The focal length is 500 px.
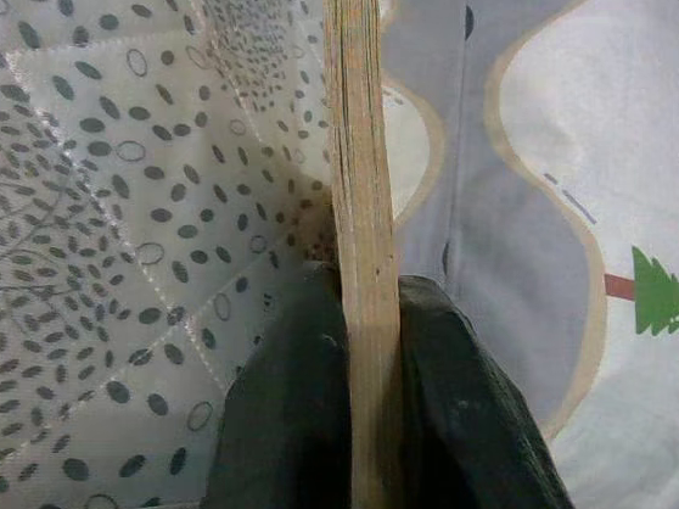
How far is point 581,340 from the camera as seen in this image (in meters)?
0.210

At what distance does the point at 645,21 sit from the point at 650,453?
20.9 centimetres

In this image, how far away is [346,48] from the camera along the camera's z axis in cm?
9.4

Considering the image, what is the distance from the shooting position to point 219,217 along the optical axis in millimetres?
183

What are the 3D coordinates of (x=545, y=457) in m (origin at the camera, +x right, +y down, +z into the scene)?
(0.025, 0.025, 0.061)

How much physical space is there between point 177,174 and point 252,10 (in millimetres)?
104

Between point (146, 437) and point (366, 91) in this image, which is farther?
point (146, 437)

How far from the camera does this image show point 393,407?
0.073m

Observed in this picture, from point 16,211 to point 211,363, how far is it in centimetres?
7.4

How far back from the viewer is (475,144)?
257mm

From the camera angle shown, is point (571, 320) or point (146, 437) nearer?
point (146, 437)

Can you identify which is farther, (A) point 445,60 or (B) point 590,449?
(A) point 445,60

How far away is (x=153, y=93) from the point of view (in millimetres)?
172

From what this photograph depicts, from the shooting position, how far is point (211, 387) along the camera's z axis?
0.163 m

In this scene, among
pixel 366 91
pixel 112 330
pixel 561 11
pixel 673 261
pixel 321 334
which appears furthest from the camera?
pixel 561 11

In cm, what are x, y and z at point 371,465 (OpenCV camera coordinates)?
(0.5, 3.1, 7.1)

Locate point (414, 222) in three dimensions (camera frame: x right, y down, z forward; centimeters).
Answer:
(3.9, -1.7, 25.9)

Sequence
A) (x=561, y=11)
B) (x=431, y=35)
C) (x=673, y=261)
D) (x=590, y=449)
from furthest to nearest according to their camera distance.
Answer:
(x=431, y=35), (x=561, y=11), (x=673, y=261), (x=590, y=449)

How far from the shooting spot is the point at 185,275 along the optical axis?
0.165m

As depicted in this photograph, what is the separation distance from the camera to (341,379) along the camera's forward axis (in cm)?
6.4

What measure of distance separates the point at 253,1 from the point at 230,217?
113mm

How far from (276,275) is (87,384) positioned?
0.285ft
